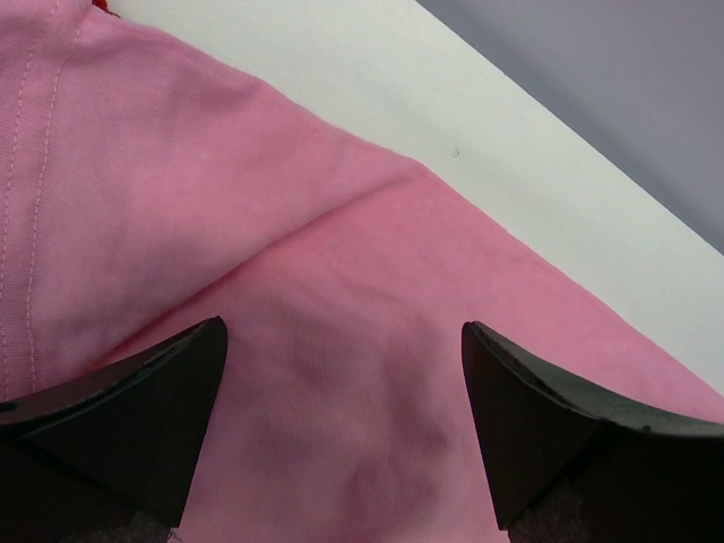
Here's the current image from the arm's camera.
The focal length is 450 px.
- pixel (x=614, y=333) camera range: 21.9 cm
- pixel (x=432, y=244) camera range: 18.9 cm
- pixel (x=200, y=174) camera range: 15.1 cm
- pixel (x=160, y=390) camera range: 10.1 cm
